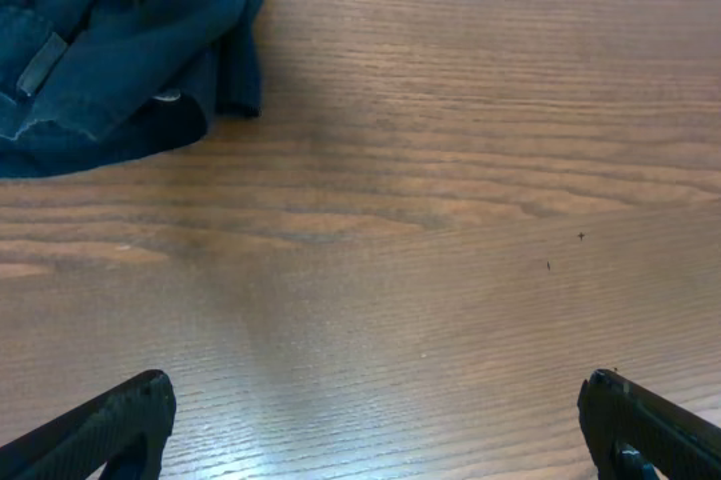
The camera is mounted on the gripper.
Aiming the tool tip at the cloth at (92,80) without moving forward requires 4.7 inches to the left and 2.1 inches up.
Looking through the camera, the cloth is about 7.1 inches away.
